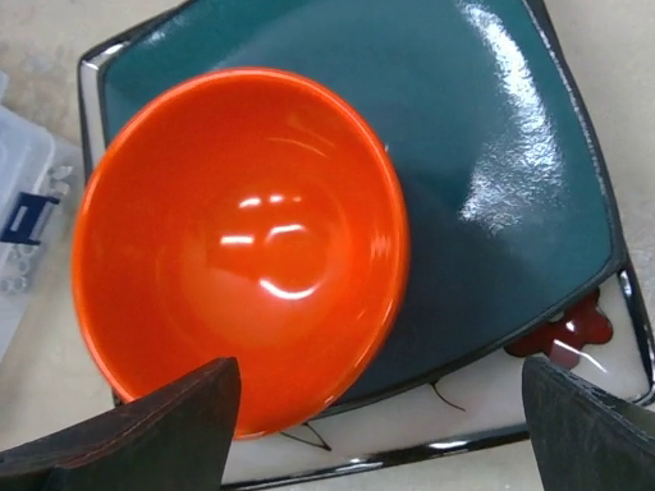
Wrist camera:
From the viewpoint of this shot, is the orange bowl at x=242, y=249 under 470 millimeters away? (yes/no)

Yes

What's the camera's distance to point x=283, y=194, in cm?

About 19.3 centimeters

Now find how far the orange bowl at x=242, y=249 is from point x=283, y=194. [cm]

About 2.5 centimeters

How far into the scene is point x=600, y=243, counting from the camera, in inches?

About 6.7 inches

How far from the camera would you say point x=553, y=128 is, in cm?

About 18.2 centimeters

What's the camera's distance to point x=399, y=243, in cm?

About 14.7 centimeters

